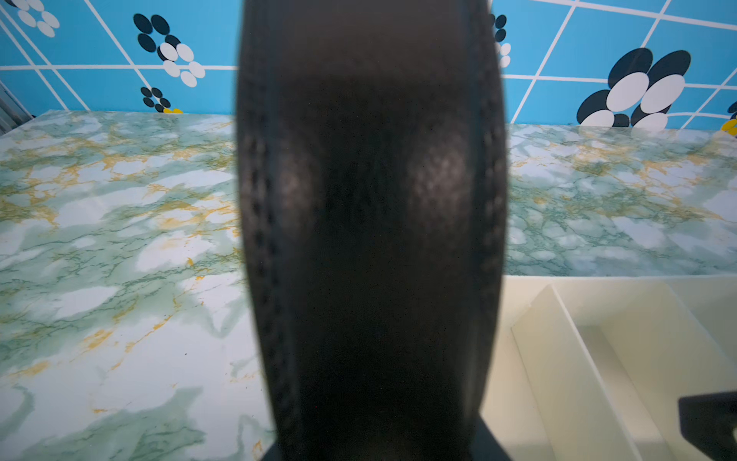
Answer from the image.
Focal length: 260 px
depth of the spot at pixel x=580, y=158: 36.2 cm
the spot at pixel x=668, y=327 camera range: 15.9 cm
proximity winner the spot at pixel x=549, y=331 vs the spot at pixel x=200, y=247: the spot at pixel x=549, y=331
Euclidean distance the spot at pixel x=200, y=247 to the spot at pixel x=129, y=186: 13.4 cm
